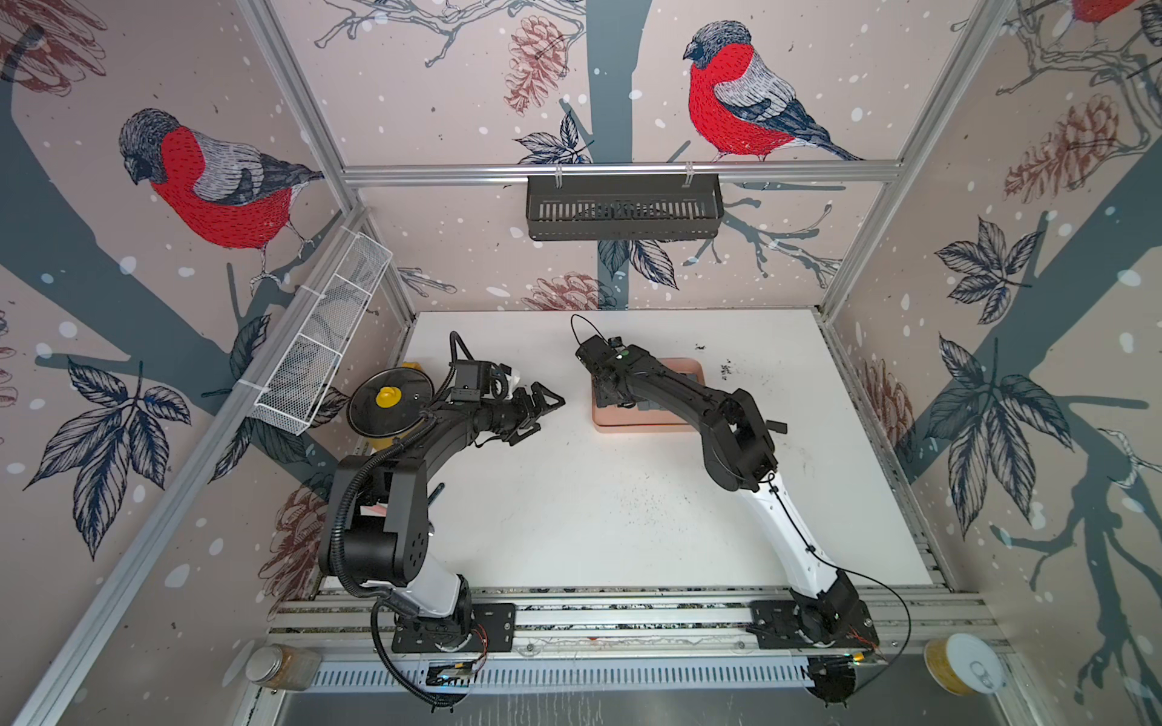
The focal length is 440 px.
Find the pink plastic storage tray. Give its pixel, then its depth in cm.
(623, 418), 100.2 cm
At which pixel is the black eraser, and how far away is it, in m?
(774, 426), 1.002 m
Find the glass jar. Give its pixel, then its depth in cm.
(288, 667), 65.4 cm
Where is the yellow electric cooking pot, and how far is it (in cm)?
(385, 404), 88.5 cm
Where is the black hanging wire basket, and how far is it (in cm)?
(576, 211), 107.6 cm
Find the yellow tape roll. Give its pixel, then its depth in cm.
(960, 664), 67.0 cm
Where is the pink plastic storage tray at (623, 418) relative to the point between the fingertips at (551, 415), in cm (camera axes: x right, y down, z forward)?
15.5, 2.3, 9.7
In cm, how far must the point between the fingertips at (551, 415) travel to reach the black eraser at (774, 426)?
51.0
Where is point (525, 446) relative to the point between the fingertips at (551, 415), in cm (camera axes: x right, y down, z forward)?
-5.2, 6.1, -1.3
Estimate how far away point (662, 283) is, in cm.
122.3
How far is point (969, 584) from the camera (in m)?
0.810
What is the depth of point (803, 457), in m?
0.956
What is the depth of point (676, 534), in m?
0.853
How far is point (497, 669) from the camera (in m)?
0.716
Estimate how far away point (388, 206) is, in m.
1.014
